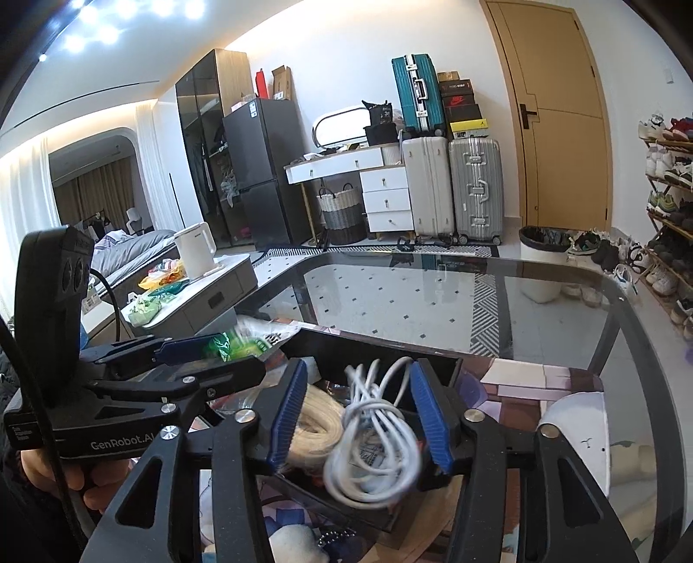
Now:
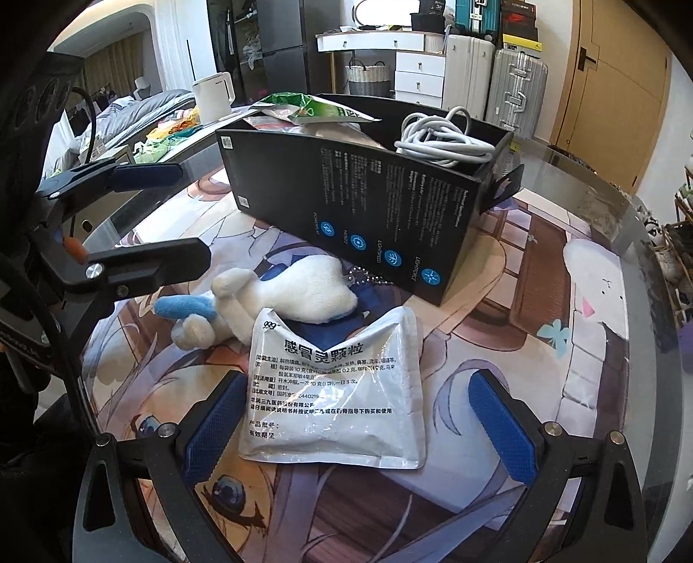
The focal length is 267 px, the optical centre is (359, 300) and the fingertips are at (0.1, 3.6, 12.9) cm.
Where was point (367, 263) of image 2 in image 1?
[335, 520]
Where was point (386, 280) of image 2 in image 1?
[353, 533]
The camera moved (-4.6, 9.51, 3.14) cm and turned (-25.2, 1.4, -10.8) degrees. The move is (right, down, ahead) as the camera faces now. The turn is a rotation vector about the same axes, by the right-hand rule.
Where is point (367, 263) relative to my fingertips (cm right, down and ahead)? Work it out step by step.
Same point in image 1: (335, 520)
Lens distortion: too large to triangulate
Depth ≈ 14.9 cm
Right of the camera = (x - centre x) × depth / focal length = (367 - 359) × 14.9 / 267 = 0.4 cm
Down from the camera = (y - centre y) × depth / focal length = (263 - 300) × 14.9 / 267 = -2.1 cm
From the fingertips = (right, down, depth) - fingertips = (0.4, -2.1, 14.9) - (0.1, 3.6, 12.9) = (0.3, -5.7, 2.0) cm
Between the fingers? no
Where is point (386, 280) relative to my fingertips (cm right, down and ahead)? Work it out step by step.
Same point in image 1: (353, 533)
Lens distortion: too large to triangulate
Depth ≈ 14.9 cm
Right of the camera = (x - centre x) × depth / focal length = (386 - 359) × 14.9 / 267 = 1.5 cm
Down from the camera = (y - centre y) × depth / focal length = (280 - 300) × 14.9 / 267 = -1.1 cm
From the fingertips = (right, down, depth) - fingertips = (1.5, -1.1, 14.9) - (0.1, 3.6, 12.9) = (1.4, -4.7, 2.0) cm
Between the fingers? no
